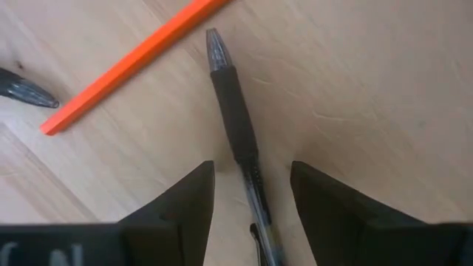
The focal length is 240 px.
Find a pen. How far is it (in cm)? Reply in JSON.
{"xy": [235, 122], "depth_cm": 10.0}
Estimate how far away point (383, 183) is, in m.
0.107
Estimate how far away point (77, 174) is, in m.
0.124
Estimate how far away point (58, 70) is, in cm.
11.2
